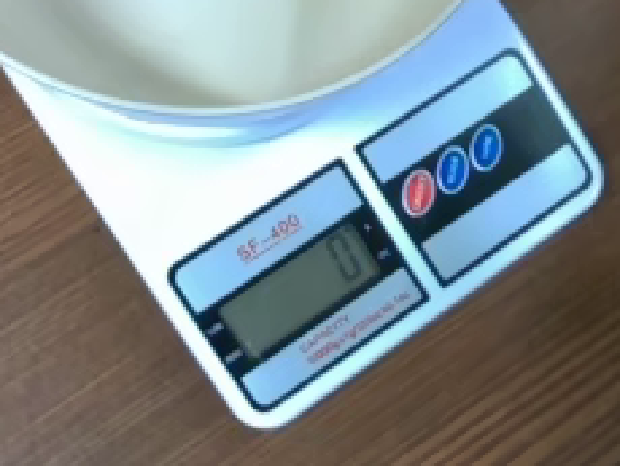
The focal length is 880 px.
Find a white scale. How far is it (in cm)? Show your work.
Location: (311, 238)
Opposite edges: (132, 263), (507, 14)
Span in pixels = √((507 − 132)² + (263 − 14)²) = 450 px
Real span ≈ 15.0 cm
Distance = focal length × real span / span in pixels = 880 × 15.0 / 450 = 29.3 cm
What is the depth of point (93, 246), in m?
0.291
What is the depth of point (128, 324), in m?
0.290
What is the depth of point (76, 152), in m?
0.272
